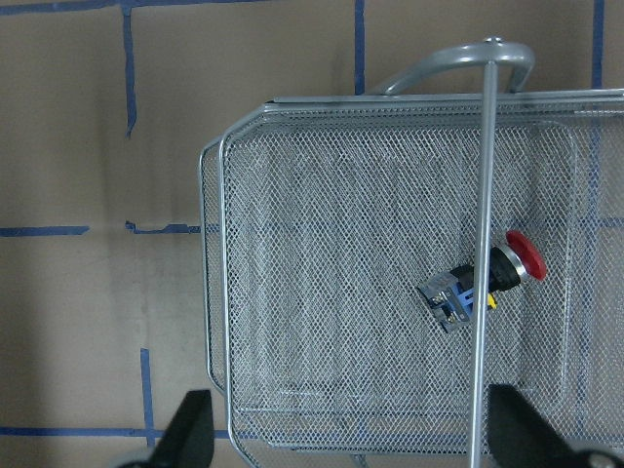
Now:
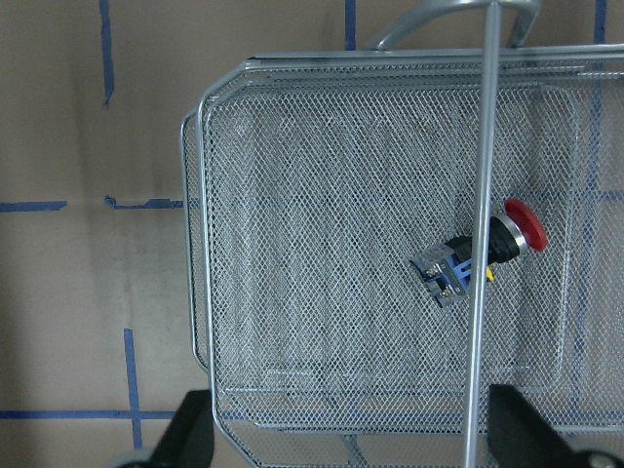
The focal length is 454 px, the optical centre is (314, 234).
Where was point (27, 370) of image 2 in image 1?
[47, 387]
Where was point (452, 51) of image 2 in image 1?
[455, 96]
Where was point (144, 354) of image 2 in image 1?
[160, 373]
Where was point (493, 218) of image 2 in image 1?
[495, 249]
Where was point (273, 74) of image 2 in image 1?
[289, 115]
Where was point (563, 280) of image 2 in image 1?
[563, 306]
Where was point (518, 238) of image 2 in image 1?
[518, 267]
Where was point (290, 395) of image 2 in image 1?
[302, 415]
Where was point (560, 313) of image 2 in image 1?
[561, 338]
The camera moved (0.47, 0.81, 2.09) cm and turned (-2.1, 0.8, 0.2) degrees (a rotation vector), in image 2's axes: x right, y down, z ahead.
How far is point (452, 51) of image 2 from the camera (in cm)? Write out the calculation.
Match in image 1: (455, 96)
Lens distortion: small
Corrected for the turn = (455, 96) rotated by (2.1, -0.8, -0.2) degrees = (449, 78)
Shift in y = 78 − 51 = 27 px
Pixels from centre = 78 − 234 = -156 px
Depth = (focal length × move down − pixels from centre × move ahead) ÷ shift = (454 × 0.81 − (-156) × 2.09) ÷ 27 = (367.74 − (-326.04)) ÷ 27 = 693.78 ÷ 27 = 25.7 cm
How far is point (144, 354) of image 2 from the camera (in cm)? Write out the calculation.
Match in image 1: (160, 373)
Lens distortion: small
Corrected for the turn = (160, 373) rotated by (2.1, -0.8, -0.2) degrees = (155, 356)
Shift in x = 155 − 144 = 11 px
Pixels from centre = 155 − 314 = -159 px
Depth = (focal length × move right − pixels from centre × move ahead) ÷ shift = (454 × 0.47 − (-159) × 2.09) ÷ 11 = (213.38 − (-332.31)) ÷ 11 = 545.69 ÷ 11 = 49.6 cm
